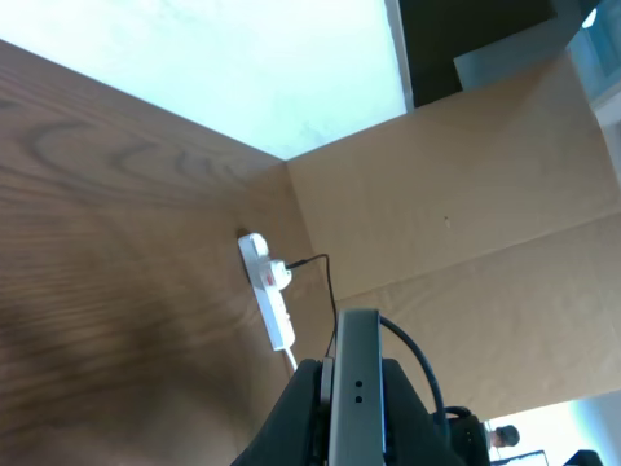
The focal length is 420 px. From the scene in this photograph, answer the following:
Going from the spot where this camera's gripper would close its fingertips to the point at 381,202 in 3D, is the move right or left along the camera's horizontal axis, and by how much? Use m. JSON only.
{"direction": "right", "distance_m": 0.177}

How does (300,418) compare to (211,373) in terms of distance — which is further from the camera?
(211,373)

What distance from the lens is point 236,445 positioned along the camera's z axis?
546mm

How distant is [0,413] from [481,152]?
99.2cm

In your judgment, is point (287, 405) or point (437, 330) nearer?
point (287, 405)

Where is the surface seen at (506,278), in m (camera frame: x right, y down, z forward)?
(0.485, 0.114, 0.995)

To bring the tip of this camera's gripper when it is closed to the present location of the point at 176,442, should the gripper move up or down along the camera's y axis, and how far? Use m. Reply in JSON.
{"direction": "down", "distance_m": 0.185}

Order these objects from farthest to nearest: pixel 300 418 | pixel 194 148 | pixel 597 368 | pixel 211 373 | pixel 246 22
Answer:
pixel 597 368
pixel 194 148
pixel 211 373
pixel 246 22
pixel 300 418

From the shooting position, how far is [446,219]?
40.77 inches

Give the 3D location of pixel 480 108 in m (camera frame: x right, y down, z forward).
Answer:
(0.420, -0.309, 0.998)

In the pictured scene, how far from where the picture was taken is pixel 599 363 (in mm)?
928

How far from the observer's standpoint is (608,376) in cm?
92.0

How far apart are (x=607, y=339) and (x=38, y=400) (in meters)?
1.09

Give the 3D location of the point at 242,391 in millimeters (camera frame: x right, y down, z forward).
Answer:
(-94, 223, 604)

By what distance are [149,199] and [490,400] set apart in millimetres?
919

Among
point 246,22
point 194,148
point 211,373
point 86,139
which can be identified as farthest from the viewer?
point 194,148

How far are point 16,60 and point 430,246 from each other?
2.883ft

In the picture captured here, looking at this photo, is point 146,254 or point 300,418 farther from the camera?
point 146,254

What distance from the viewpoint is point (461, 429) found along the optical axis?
12.17 inches

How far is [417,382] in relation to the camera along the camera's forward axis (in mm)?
1051

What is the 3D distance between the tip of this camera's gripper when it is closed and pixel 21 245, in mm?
369

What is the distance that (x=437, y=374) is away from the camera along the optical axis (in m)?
1.05

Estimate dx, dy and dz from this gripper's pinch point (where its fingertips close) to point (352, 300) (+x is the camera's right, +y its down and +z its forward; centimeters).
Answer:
(10.6, 14.9, 103.2)

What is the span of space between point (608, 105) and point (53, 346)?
290.1 centimetres

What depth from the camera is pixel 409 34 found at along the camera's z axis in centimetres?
81.0

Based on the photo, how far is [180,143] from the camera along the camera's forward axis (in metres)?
0.68

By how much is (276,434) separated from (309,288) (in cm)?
97.2
